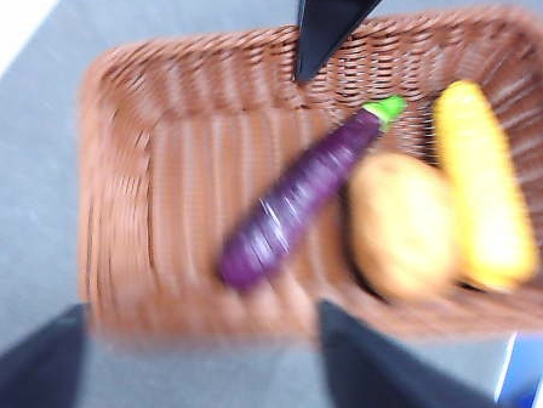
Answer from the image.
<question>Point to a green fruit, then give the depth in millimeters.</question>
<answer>no green fruit visible</answer>
<question>Straight-line distance, gripper fingertips to the corn cob at pixel (484, 181) in millimeters?</question>
<answer>about 289mm</answer>
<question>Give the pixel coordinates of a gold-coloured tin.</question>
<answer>gold-coloured tin not found</answer>
